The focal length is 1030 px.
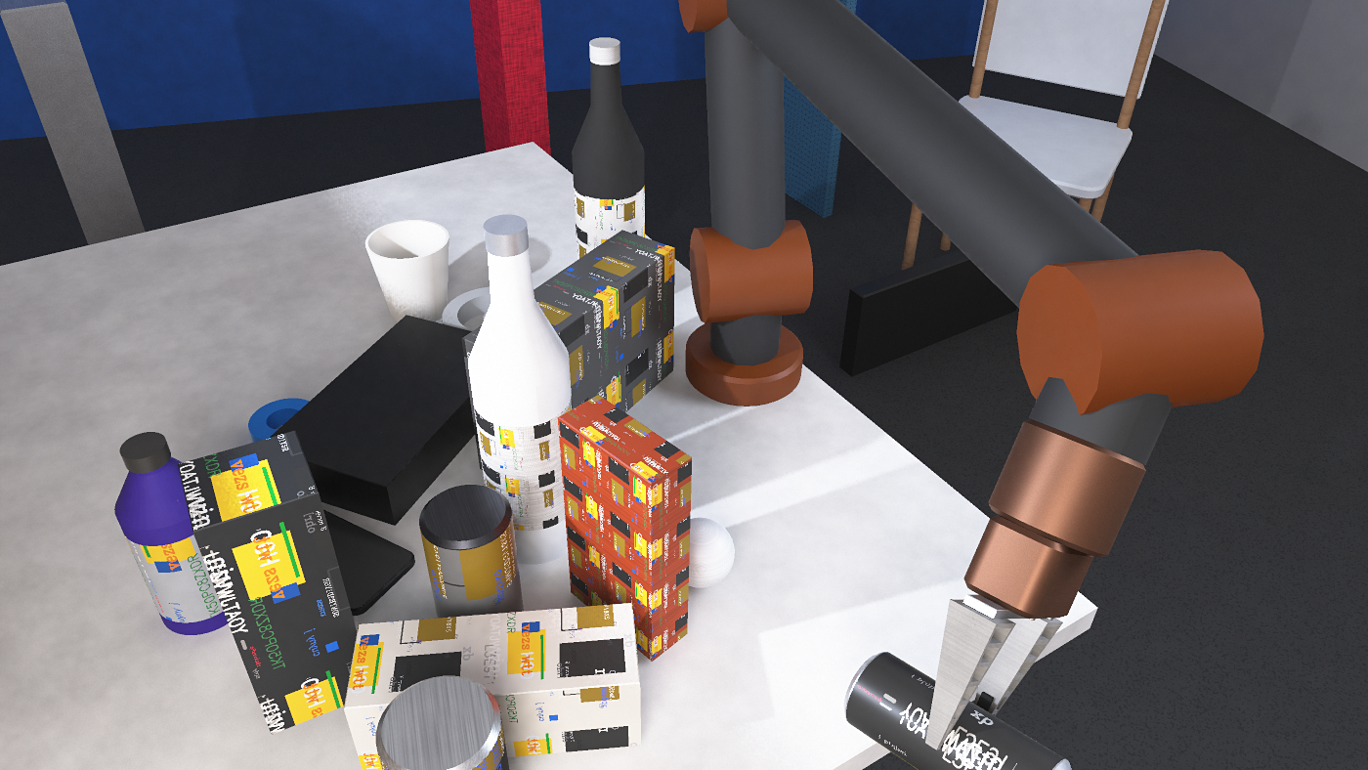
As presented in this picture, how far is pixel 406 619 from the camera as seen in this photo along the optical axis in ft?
2.677

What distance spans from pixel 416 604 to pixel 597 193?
0.462 m

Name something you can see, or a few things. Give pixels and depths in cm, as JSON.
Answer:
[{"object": "box", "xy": [275, 575], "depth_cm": 65.4}]

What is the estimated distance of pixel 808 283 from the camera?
97.7 centimetres

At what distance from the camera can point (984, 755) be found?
60.1 cm

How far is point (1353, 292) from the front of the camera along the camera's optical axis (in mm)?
2840

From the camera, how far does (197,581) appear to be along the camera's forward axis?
30.36 inches

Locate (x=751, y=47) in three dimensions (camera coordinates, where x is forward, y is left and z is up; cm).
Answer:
(90.4, -6.0, 29.7)

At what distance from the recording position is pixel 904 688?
0.642 m

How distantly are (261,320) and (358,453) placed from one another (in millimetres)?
336

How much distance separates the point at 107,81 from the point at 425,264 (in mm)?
3041

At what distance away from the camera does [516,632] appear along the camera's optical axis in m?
0.717

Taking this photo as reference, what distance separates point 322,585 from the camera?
2.224ft

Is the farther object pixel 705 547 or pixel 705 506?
pixel 705 506

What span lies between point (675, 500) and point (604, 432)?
69 millimetres

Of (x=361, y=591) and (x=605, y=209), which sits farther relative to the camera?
(x=605, y=209)

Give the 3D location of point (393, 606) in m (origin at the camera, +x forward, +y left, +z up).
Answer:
(0.826, 0.234, -0.178)

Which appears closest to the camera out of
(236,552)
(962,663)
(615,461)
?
(962,663)
